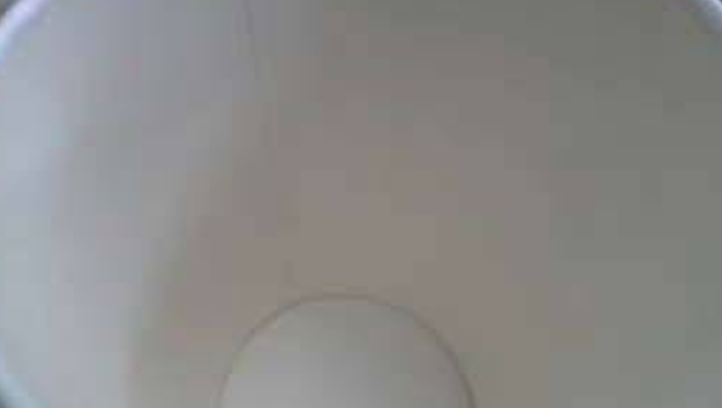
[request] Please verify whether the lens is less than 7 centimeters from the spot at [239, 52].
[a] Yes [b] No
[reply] b
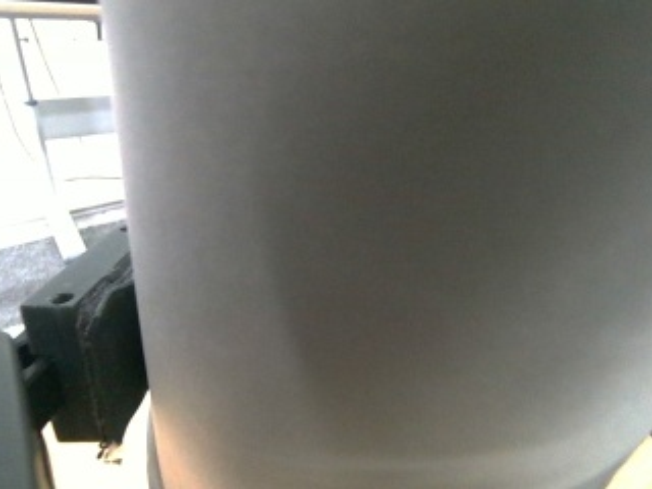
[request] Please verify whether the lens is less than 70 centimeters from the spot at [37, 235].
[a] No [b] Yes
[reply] a
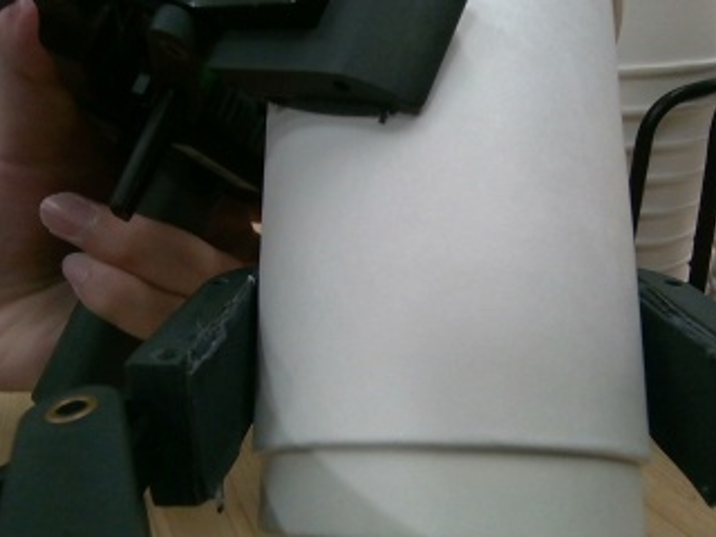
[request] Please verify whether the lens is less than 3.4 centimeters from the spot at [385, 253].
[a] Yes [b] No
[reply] b
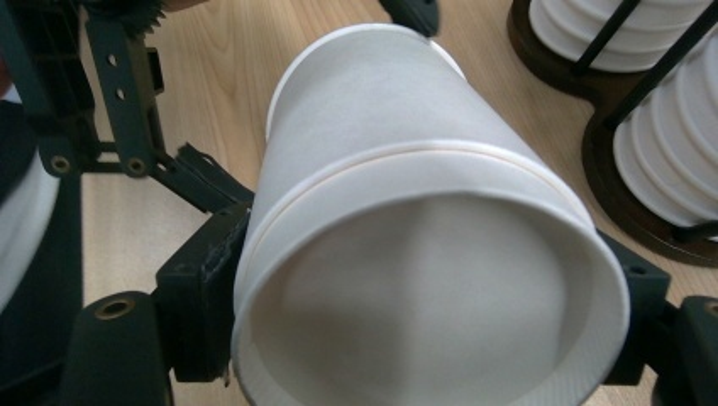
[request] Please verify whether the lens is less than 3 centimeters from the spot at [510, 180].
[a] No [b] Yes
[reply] a
